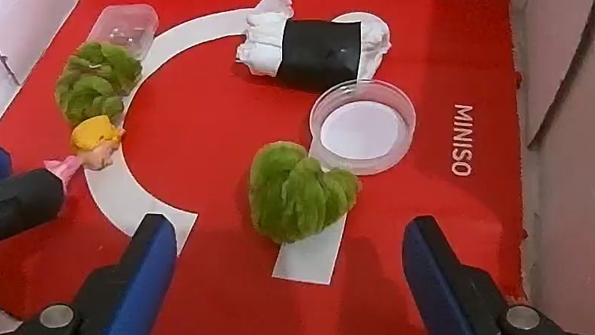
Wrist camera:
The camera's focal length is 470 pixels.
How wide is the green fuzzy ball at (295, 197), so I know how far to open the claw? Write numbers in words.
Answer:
Thirty-three millimetres.
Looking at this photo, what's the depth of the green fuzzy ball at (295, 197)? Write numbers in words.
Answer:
One hundred forty-six millimetres.
